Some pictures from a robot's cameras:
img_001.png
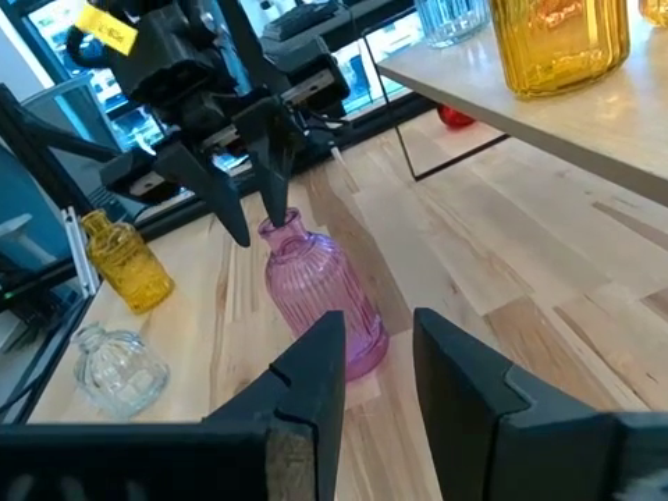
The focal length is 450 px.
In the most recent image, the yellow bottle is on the left.
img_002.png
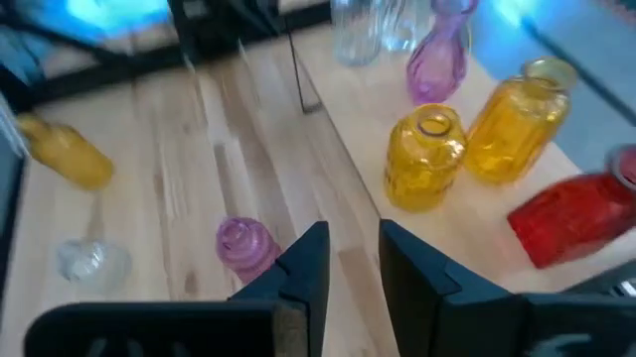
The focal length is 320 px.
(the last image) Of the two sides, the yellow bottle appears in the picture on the right.
